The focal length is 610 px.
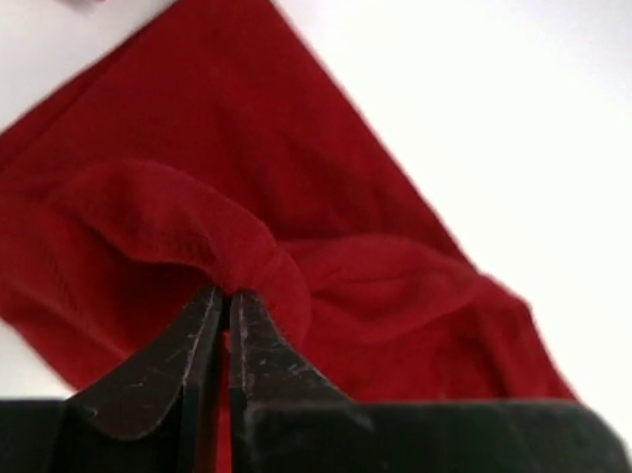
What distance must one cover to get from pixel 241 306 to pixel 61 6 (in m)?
0.15

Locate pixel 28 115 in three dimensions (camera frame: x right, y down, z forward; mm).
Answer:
(-105, -44, 211)

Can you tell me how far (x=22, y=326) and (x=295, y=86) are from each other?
0.14m

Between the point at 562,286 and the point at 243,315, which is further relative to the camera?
the point at 562,286

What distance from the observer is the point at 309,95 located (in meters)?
0.24

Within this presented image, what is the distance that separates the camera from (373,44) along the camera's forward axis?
0.25 m

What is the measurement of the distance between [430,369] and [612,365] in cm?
9.9

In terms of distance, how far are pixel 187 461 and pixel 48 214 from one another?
144 millimetres

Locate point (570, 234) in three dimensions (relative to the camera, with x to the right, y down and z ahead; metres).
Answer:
(0.114, -0.001, 0.286)

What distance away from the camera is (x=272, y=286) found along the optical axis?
191 mm

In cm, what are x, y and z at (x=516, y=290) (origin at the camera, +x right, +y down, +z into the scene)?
(8.8, 2.4, 27.9)

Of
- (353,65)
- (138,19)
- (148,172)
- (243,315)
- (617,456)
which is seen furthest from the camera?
(353,65)

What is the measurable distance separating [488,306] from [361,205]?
0.219ft

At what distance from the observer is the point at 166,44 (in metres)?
0.22

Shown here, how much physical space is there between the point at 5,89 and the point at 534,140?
219mm

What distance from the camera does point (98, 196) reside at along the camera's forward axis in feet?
0.64

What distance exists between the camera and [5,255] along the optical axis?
0.19m

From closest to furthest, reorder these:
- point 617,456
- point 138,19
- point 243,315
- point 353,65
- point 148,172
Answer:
point 617,456 < point 243,315 < point 148,172 < point 138,19 < point 353,65

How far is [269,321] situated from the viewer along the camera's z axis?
116mm

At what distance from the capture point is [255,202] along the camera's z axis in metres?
0.24

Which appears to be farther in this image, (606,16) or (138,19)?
(606,16)

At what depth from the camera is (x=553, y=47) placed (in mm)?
278

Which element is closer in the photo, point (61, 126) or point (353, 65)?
point (61, 126)
